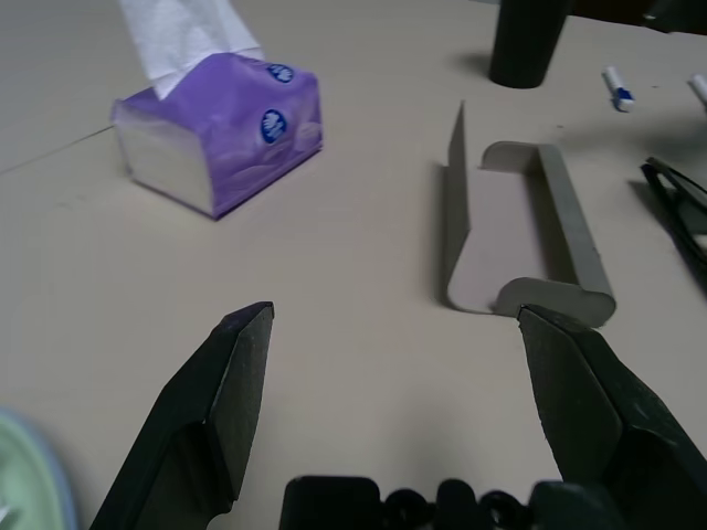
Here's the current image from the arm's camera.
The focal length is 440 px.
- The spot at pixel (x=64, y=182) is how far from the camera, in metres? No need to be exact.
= 0.32
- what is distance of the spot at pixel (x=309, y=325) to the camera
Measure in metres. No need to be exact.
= 0.23
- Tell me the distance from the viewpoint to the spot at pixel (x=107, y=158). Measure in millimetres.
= 350
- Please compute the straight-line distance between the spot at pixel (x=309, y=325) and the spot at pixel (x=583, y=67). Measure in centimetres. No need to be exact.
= 49
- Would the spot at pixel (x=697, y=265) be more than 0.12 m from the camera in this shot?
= yes
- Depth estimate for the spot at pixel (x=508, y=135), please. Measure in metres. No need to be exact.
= 0.38
